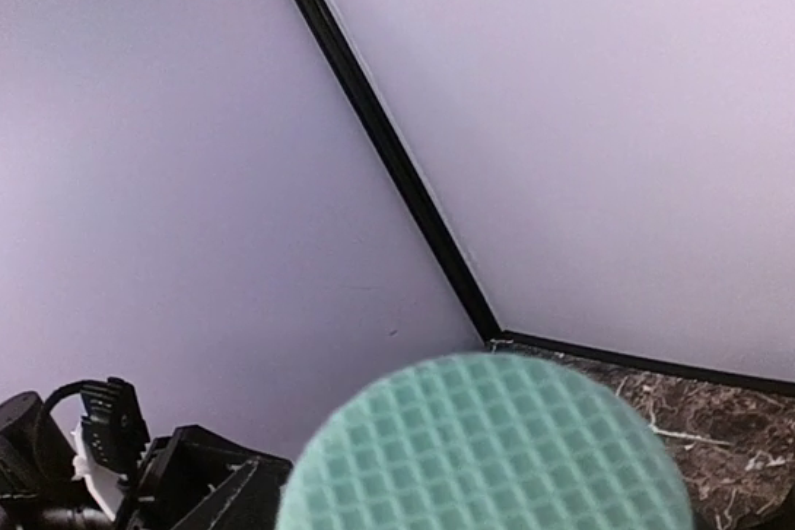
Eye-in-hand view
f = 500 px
Straight-line range from the fingertips to the mint-green microphone at column 473, row 466: 1.4 in.
